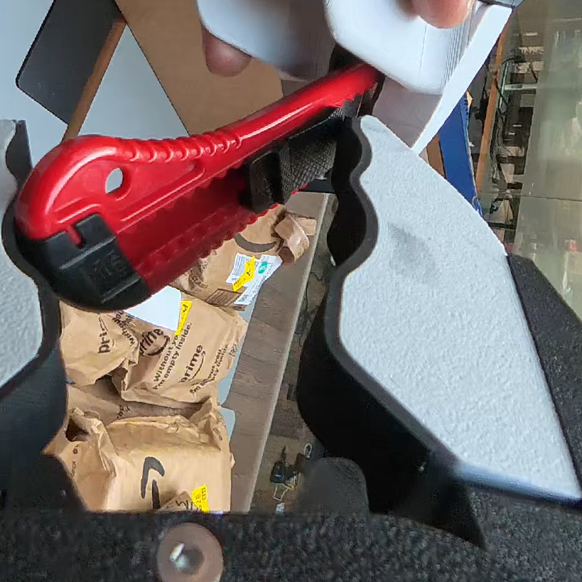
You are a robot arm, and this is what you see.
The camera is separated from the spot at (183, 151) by 10.2 centimeters.
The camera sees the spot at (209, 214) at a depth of 11.8 centimeters.
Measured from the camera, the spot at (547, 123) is 292.4 centimeters away.
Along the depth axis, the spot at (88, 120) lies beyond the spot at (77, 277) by 58.7 centimeters.
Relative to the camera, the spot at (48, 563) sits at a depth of 5.3 centimeters.
